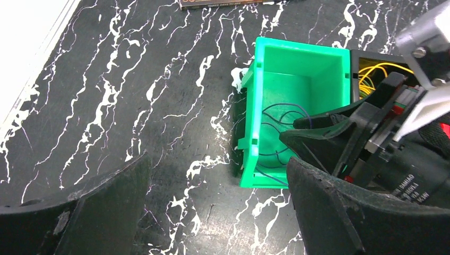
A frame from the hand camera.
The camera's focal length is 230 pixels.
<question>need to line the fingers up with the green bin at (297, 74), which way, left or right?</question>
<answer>Hmm, right.</answer>
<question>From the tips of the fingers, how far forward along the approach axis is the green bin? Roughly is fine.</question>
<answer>The green bin is 21 cm ahead.</answer>
